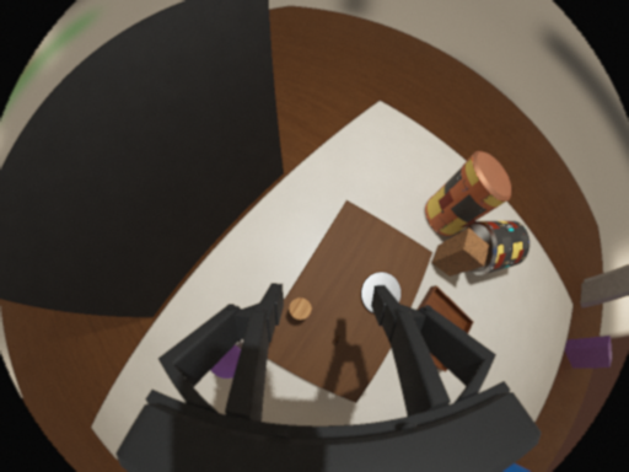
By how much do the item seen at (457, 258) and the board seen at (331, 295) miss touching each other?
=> 11 millimeters
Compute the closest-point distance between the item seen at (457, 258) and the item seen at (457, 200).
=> 16 millimeters
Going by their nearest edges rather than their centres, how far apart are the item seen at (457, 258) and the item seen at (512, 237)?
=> 11 millimeters
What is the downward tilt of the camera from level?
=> 71°
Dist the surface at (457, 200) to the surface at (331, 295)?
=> 183 millimeters
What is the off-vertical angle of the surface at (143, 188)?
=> 0°
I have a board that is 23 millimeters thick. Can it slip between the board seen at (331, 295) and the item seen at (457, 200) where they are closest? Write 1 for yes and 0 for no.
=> 1
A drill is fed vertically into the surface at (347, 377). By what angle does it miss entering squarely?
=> 0°
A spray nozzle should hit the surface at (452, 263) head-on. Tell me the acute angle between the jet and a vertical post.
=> 90°
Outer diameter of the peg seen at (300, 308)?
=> 20 millimeters
